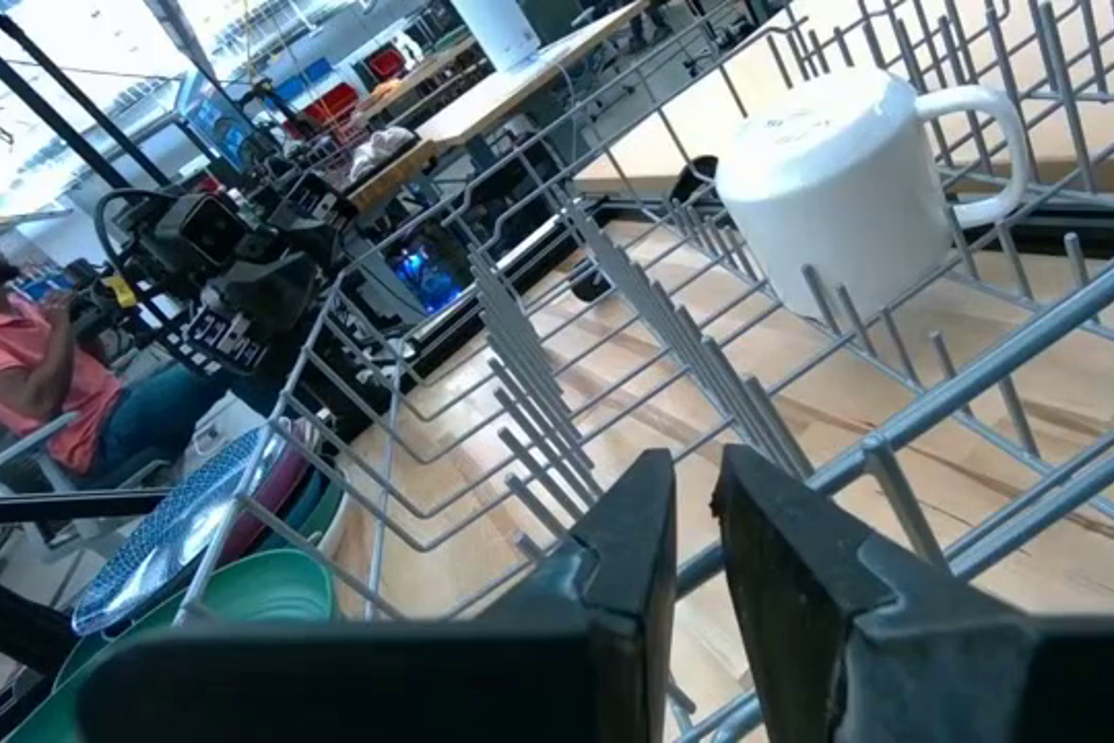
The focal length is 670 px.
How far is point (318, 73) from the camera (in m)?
3.284
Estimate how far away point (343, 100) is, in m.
3.343
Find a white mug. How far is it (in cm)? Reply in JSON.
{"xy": [830, 192], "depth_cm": 29.6}
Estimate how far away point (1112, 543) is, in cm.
22.3
